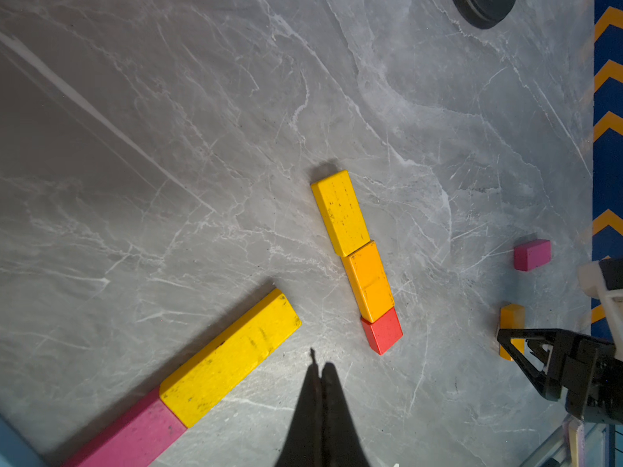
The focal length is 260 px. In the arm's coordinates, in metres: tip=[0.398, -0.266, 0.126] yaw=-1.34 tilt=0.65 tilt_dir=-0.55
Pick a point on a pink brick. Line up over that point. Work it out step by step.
Pink brick: pixel (145, 430)
Spot straight below the gripper: (255, 304)
Error right in the image ≈ -0.065 m
Error up in the image ≈ -0.060 m
Image right, in the arm's axes = (cos(yaw), sin(yaw)) = (cos(-1.34), sin(-1.34)) = (0.229, -0.973)
Image up, in the arm's axes = (-sin(yaw), cos(yaw)) = (0.973, 0.229)
Move = error right × image right + error up × image up = -0.065 × (0.229, -0.973) + (-0.060) × (0.973, 0.229) = (-0.073, 0.050) m
Goal = tip + move = (0.398, -0.266) + (-0.073, 0.050) = (0.325, -0.216) m
Distance to move = √((-0.073)² + 0.050²) = 0.088 m
Lined up to begin with (within 0.02 m)? 0.088 ≥ 0.02, so no
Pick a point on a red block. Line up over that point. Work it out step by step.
Red block: pixel (384, 333)
Spot straight below the gripper: (255, 304)
Error right in the image ≈ 0.110 m
Error up in the image ≈ -0.038 m
Image right, in the arm's axes = (cos(yaw), sin(yaw)) = (cos(-1.34), sin(-1.34)) = (0.229, -0.973)
Image up, in the arm's axes = (-sin(yaw), cos(yaw)) = (0.973, 0.229)
Move = error right × image right + error up × image up = 0.110 × (0.229, -0.973) + (-0.038) × (0.973, 0.229) = (-0.012, -0.116) m
Goal = tip + move = (0.398, -0.266) + (-0.012, -0.116) = (0.386, -0.382) m
Distance to move = √((-0.012)² + (-0.116)²) = 0.117 m
Lined up to begin with (within 0.02 m)? 0.117 ≥ 0.02, so no
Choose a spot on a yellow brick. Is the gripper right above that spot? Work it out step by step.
Yellow brick: pixel (208, 376)
Spot straight below the gripper: (255, 304)
Error right in the image ≈ -0.032 m
Error up in the image ≈ -0.038 m
Image right, in the arm's axes = (cos(yaw), sin(yaw)) = (cos(-1.34), sin(-1.34)) = (0.229, -0.973)
Image up, in the arm's axes = (-sin(yaw), cos(yaw)) = (0.973, 0.229)
Move = error right × image right + error up × image up = -0.032 × (0.229, -0.973) + (-0.038) × (0.973, 0.229) = (-0.044, 0.022) m
Goal = tip + move = (0.398, -0.266) + (-0.044, 0.022) = (0.354, -0.244) m
Distance to move = √((-0.044)² + 0.022²) = 0.049 m
Lined up (within 0.02 m)? 0.049 ≥ 0.02, so no
